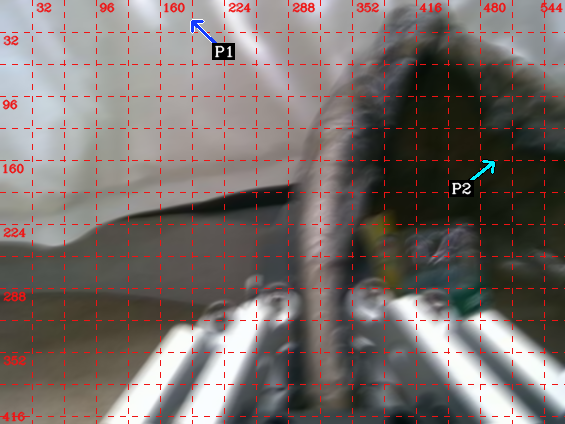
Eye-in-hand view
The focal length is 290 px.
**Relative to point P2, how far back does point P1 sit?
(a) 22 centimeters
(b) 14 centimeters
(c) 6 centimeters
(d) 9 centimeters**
c

